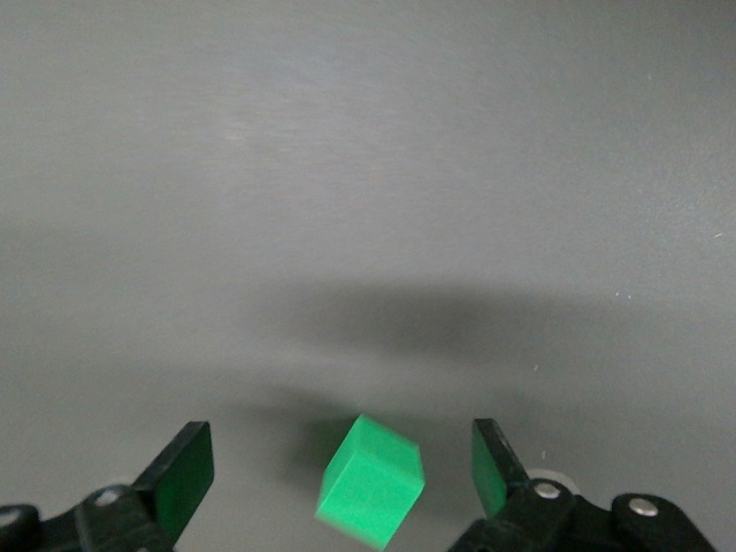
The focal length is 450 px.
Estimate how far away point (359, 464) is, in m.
0.190
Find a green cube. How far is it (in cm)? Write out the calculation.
Pixel: (370, 481)
Opposite edges: (344, 531), (399, 435)
Size in the image = √((399 - 344)² + (531 - 435)²) = 111 px
Actual size ≈ 5.0 cm
Distance from the camera = focal length · actual size / size in the image = 450 · 5.0 / 111 = 20.3 cm
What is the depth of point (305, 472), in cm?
23.1
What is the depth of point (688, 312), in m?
0.217
